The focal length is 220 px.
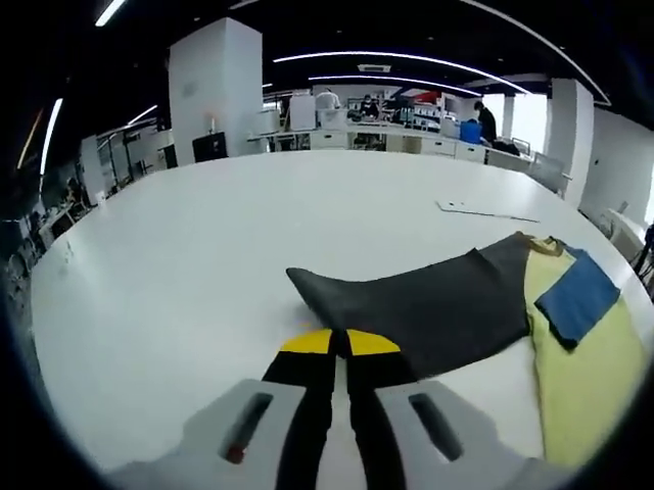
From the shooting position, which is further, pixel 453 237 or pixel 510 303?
pixel 453 237

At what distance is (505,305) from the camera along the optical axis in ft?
0.56

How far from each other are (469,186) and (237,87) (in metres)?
2.64

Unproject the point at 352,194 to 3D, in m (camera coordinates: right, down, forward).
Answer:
(0.033, -0.096, 0.448)

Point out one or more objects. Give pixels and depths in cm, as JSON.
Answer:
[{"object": "dark grey sleeve", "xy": [429, 301], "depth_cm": 18.9}, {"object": "white table", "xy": [184, 245], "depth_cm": 29.7}]

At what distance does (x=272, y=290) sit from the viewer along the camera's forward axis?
221 mm

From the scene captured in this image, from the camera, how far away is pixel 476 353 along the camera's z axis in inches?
5.47

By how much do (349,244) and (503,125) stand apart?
6907 mm

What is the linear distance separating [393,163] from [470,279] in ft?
1.87

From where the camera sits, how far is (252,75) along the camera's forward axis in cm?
210.2

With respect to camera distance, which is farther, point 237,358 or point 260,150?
point 260,150

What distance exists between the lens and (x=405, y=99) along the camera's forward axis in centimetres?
477.9

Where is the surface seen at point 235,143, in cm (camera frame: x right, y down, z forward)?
(-113.7, -109.2, 207.4)

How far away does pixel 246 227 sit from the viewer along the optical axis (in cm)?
34.0

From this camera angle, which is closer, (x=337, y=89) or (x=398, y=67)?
(x=398, y=67)

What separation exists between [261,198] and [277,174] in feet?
0.66

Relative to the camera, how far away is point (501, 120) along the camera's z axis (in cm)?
408.3

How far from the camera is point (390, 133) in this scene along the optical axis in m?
2.04
